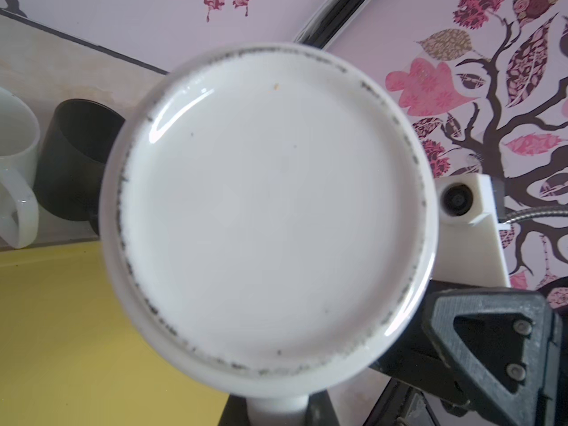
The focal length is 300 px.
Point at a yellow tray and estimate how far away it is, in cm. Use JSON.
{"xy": [10, 397], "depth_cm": 23.4}
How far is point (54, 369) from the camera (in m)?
0.26
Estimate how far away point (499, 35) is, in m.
0.57
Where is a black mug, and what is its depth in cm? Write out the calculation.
Position in the image: (85, 127)
Endpoints: (62, 218), (90, 101)
Apparent size = √((90 − 62)² + (218 − 101)²) = 120 px
Physical size ≈ 12.0 cm
Depth = focal length × physical size ÷ apparent size = 300 × 12.0 ÷ 120 = 30.0 cm
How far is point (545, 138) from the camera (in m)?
0.54
